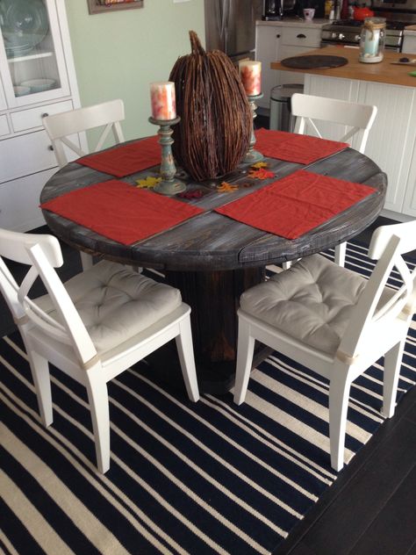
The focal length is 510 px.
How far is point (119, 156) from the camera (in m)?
1.99
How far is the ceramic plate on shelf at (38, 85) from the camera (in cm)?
286.5
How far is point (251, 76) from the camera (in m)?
1.72
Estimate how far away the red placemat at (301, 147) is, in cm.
200.8
